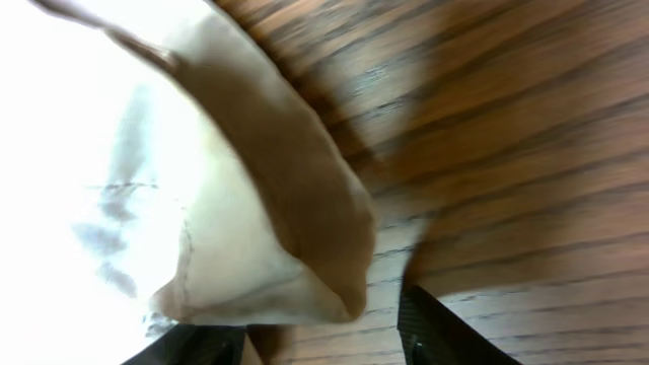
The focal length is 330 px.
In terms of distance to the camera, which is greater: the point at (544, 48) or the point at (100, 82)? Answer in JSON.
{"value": "point at (100, 82)"}
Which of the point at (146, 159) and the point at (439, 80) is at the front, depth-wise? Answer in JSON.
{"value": "point at (439, 80)"}
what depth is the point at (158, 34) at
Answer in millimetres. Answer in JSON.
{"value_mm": 86}
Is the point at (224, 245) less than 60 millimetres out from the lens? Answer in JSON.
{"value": false}
